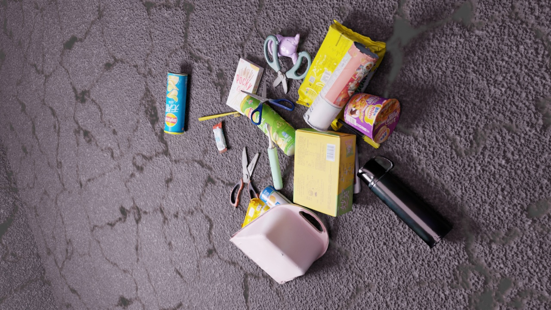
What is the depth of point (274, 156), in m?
1.120
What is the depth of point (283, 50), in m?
1.090
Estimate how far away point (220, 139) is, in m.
1.301
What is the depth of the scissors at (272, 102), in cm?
113.6
